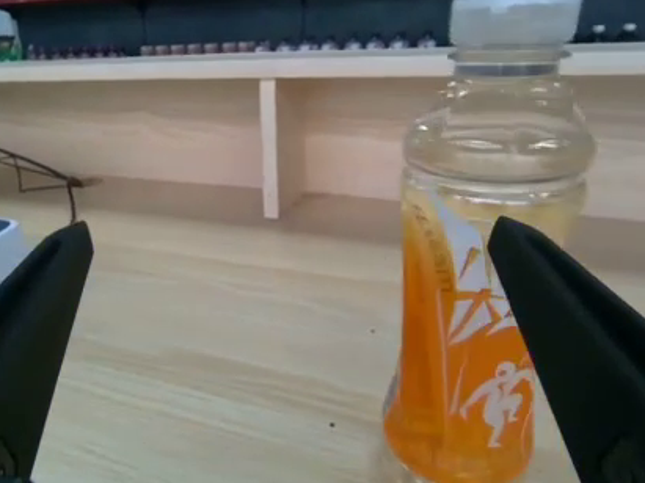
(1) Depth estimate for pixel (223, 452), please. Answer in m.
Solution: 0.279 metres.
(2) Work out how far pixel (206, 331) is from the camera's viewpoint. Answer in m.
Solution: 0.387 metres.
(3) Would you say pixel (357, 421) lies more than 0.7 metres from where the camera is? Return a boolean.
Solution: False
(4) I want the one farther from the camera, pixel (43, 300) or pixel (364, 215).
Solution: Pixel (364, 215).
